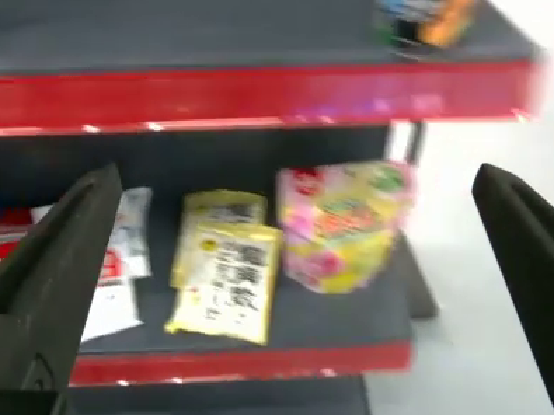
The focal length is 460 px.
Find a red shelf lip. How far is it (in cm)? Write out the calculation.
Pixel: (278, 97)
Endpoints: (172, 70), (174, 128)
Apparent size = sqrt((174 - 172)^2 + (128 - 70)^2) = 58 px
Actual size ≈ 4.0 cm
Depth = focal length * actual size / apparent size = 460 * 4.0 / 58 = 31.7 cm
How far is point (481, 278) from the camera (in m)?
1.326
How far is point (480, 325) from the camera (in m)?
1.237
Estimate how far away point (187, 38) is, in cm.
34.5
